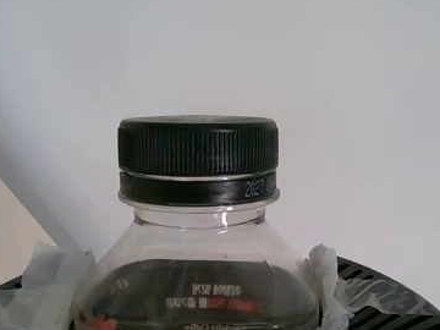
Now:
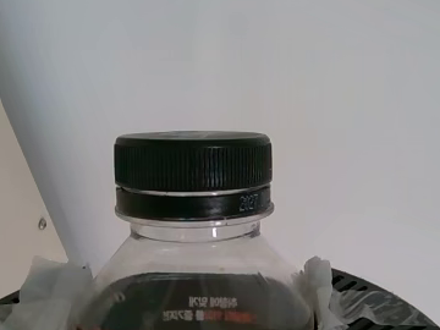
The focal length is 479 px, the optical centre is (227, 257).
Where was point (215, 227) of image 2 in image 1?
moved
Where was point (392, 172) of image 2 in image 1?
[370, 140]
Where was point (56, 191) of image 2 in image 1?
[75, 248]
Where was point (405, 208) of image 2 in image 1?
[394, 168]
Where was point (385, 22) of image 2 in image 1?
[313, 11]
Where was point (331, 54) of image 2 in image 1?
[275, 54]
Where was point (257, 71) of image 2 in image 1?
[214, 90]
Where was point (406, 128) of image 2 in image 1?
[368, 97]
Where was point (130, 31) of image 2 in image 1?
[92, 92]
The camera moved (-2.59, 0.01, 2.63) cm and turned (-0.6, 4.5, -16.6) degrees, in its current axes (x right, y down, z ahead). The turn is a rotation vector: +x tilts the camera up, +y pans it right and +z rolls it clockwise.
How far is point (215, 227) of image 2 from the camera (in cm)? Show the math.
In image 1: it moved, so can't triangulate
Estimated depth ≈ 10.5 cm
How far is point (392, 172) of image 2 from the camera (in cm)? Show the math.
In image 1: (370, 140)
Lens distortion: small
Corrected for the turn = (370, 140) rotated by (0.6, -4.5, 16.6) degrees = (358, 177)
Disparity in x = 358 − 392 = -34 px
Pixels from centre = 358 − 227 = 131 px
Depth = (focal length × move right − pixels from centre × move ahead) / disparity = (479 × (-2.59) − 131 × 2.63) / (-34) = (-1240.61 − 344.53) / (-34) = -1585.14 / (-34) = 46.6 cm
